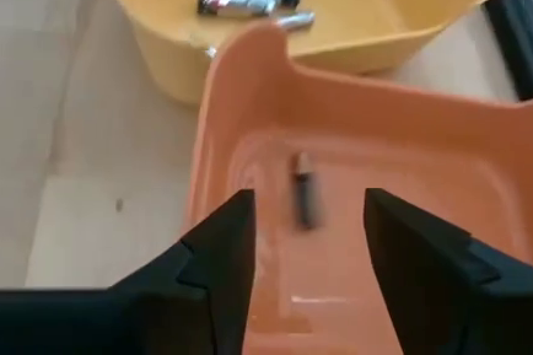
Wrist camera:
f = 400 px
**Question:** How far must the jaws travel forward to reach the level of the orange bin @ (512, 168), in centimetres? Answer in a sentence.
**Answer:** The orange bin @ (512, 168) lies ahead of the gripper tips, along the gripper axis, by 10.9 centimeters.

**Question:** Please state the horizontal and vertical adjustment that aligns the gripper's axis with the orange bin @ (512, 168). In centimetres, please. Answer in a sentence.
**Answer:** Aligning the claw with the orange bin @ (512, 168) in the gripper frame takes 12.5 centimeters right and 4.1 centimeters down.

